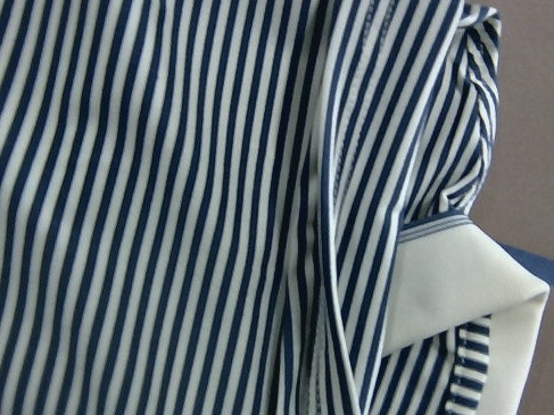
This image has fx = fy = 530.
Next, the distance between the surface at x=284, y=6 and the surface at x=120, y=380. Answer in a sentence.
=> I get 13.5 cm.
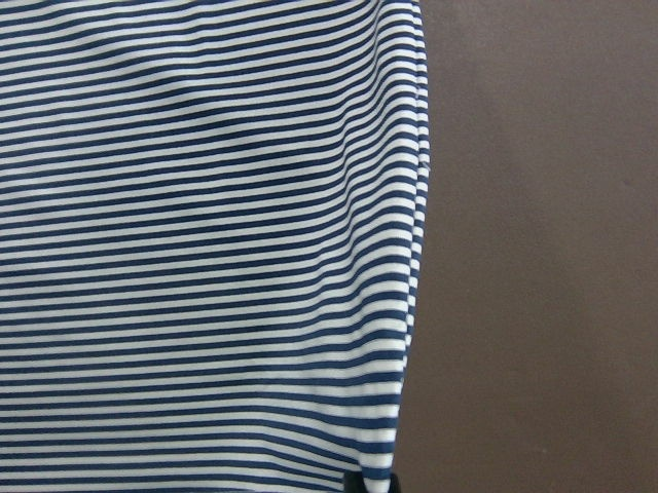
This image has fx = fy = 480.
Next, the distance between the surface at x=216, y=186 and the surface at x=388, y=30. Answer in a sentence.
=> I get 10.0 cm.
